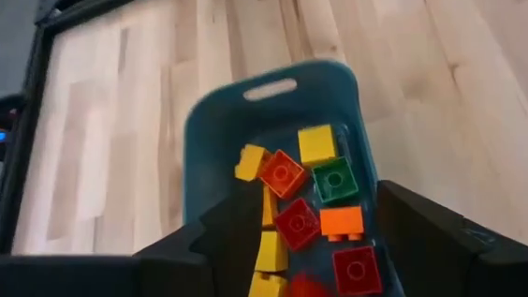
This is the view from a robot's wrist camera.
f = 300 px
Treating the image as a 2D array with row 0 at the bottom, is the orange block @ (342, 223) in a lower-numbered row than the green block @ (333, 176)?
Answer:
yes
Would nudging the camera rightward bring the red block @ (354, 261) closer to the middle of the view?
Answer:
yes
